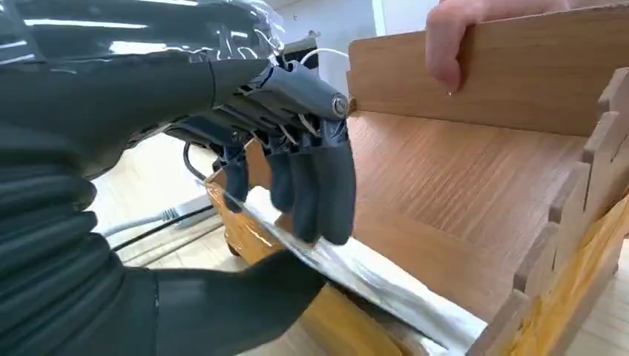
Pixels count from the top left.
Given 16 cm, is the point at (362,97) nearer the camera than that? No
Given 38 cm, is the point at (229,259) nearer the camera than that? Yes
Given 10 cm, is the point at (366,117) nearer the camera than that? No
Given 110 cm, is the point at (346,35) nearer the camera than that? Yes
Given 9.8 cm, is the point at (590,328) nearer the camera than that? No
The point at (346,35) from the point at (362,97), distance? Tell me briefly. Measured point to point, the point at (346,35) and the point at (362,97) are 45.6 cm apart.
